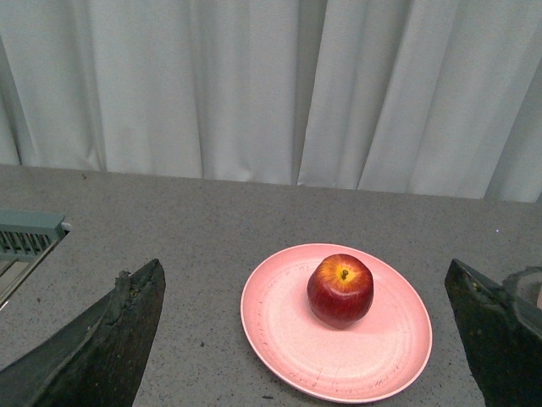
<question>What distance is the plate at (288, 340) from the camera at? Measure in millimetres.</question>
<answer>About 395 millimetres from the camera.</answer>
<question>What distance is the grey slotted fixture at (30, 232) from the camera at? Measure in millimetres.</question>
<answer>About 572 millimetres from the camera.</answer>
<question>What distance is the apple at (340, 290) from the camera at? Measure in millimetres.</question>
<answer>About 379 millimetres from the camera.</answer>
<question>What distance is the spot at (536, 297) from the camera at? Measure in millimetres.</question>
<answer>About 483 millimetres from the camera.</answer>
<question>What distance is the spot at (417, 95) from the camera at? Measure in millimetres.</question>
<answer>About 586 millimetres from the camera.</answer>
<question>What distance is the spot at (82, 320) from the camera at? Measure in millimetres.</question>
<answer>About 72 millimetres from the camera.</answer>
